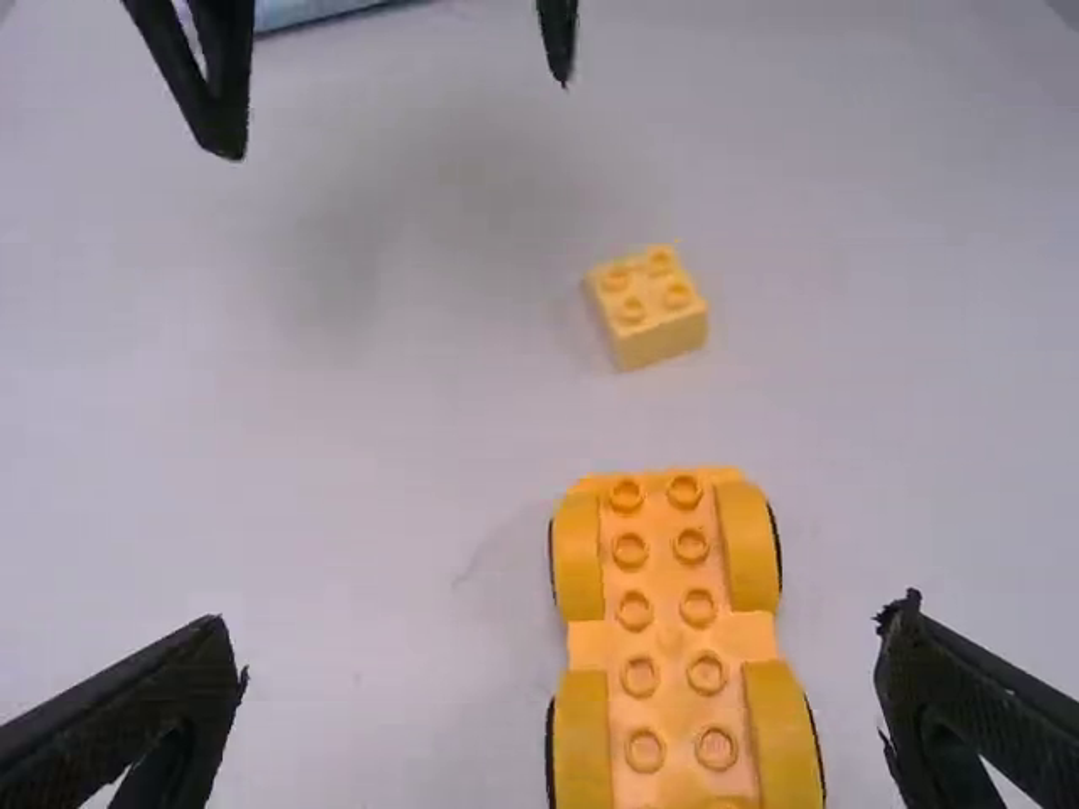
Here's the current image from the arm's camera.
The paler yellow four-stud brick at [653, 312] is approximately 3.3 cm in width.
